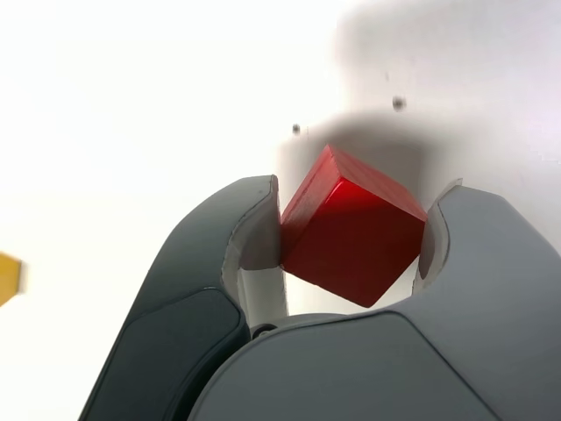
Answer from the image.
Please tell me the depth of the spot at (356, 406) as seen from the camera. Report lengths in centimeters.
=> 4.9
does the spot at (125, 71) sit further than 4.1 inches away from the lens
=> Yes
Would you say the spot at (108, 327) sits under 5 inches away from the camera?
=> No
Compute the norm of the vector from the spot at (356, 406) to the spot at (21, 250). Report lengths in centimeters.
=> 31.3
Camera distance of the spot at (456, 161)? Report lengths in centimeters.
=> 19.5
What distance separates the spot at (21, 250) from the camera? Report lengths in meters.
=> 0.273
